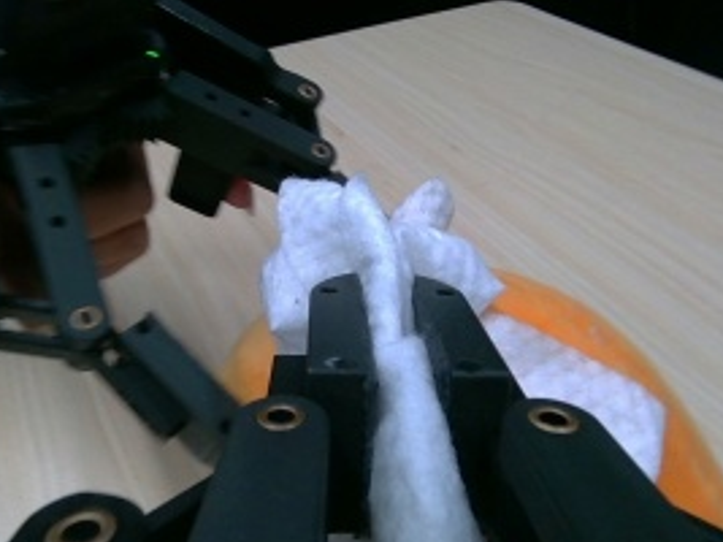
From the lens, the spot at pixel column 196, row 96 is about 16 centimeters away.
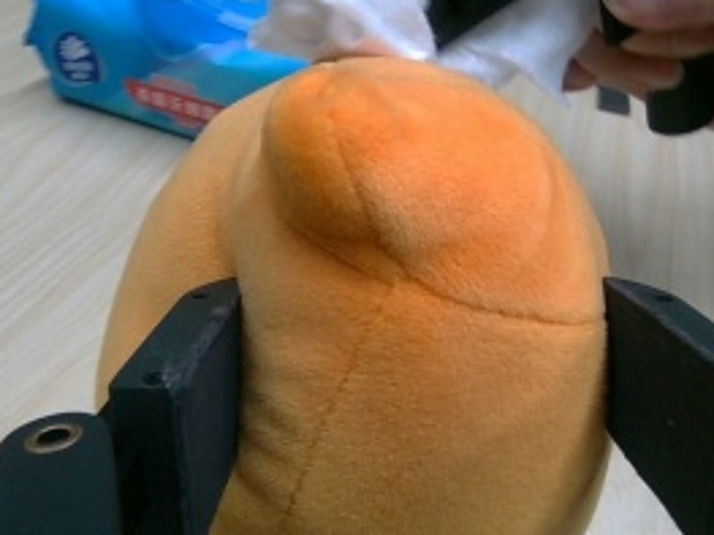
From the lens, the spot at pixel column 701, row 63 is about 20 centimeters away.
